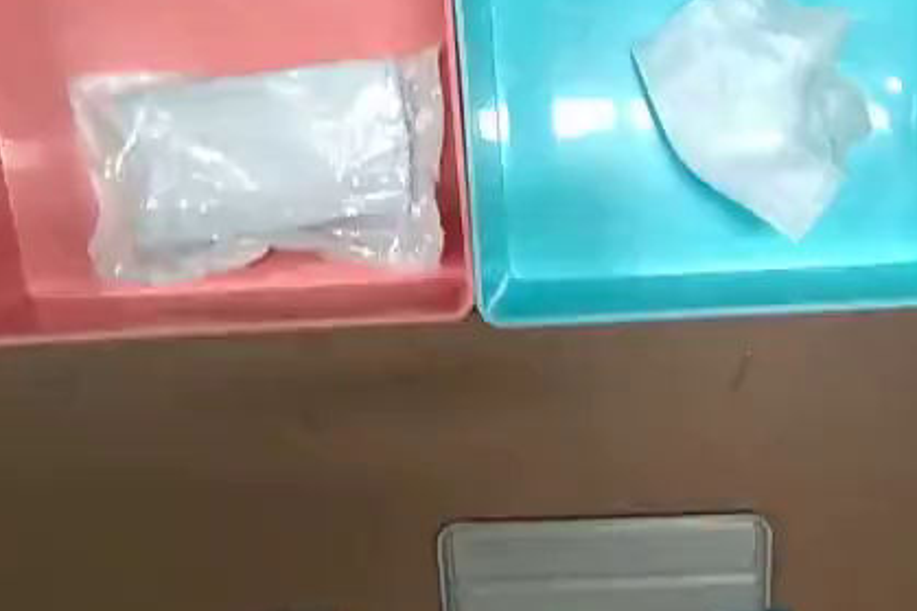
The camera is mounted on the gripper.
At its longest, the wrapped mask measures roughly 23.3 centimetres.
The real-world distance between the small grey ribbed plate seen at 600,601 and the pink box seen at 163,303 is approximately 36.2 centimetres.
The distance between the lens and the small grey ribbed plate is 61.6 centimetres.
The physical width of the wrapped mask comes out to 11.0 centimetres.
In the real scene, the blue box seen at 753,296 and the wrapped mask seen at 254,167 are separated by 32.1 centimetres, point to point.
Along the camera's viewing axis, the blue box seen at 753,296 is 51.0 centimetres out.
